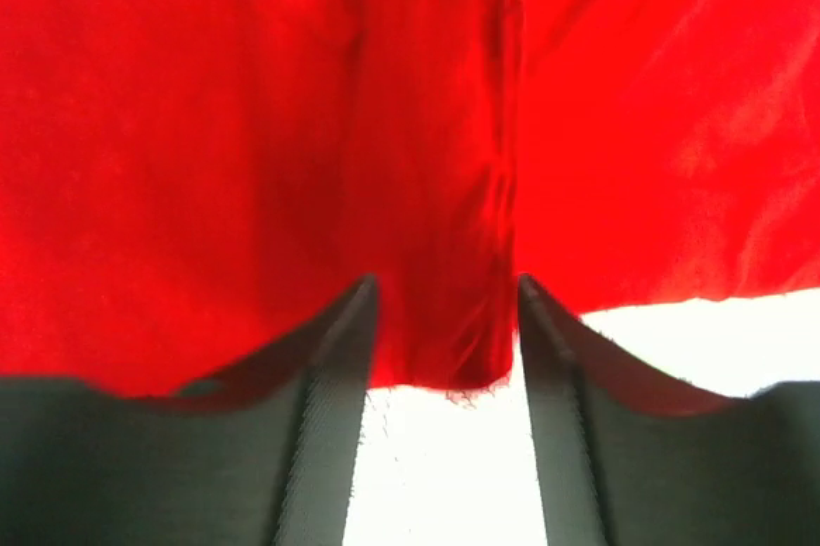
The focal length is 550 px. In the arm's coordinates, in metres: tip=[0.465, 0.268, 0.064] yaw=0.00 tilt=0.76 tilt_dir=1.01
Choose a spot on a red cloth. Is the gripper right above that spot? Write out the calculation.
Red cloth: pixel (279, 89)
Going straight down, the gripper lands at: (430, 274)
Gap right in the image ≈ -0.033 m
Gap up in the image ≈ 0.052 m
Image right, in the arm's axes = (cos(yaw), sin(yaw)) = (cos(0.00), sin(0.00)) = (1.000, 0.000)
Image up, in the arm's axes = (-sin(yaw), cos(yaw)) = (0.000, 1.000)
Move = gap right · image right + gap up · image up = -0.033 · (1.000, 0.000) + 0.052 · (0.000, 1.000) = (-0.033, 0.052) m
Goal = tip + move = (0.465, 0.268) + (-0.033, 0.052) = (0.432, 0.320) m
Length of the move = √((-0.033)² + 0.052²) = 0.062 m
Lined up (within 0.02 m)? 0.062 ≥ 0.02, so no
